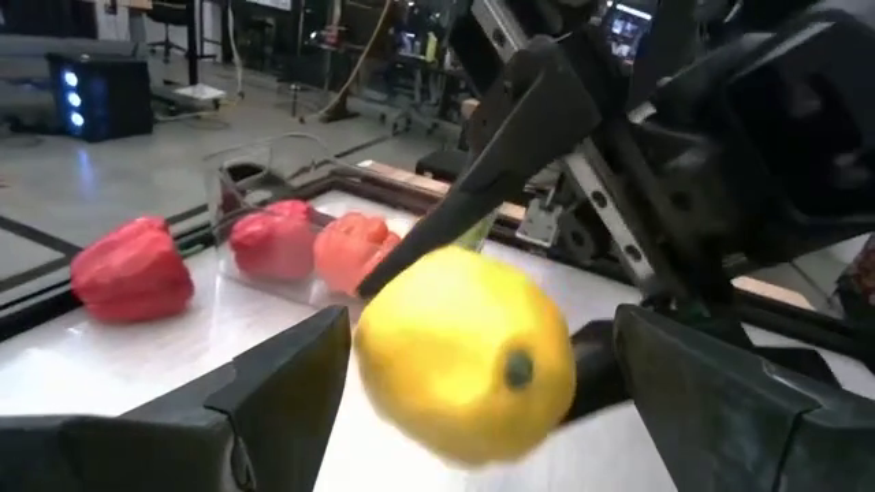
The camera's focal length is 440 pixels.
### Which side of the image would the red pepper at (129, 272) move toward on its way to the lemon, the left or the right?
Right.

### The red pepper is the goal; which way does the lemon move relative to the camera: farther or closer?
Farther.

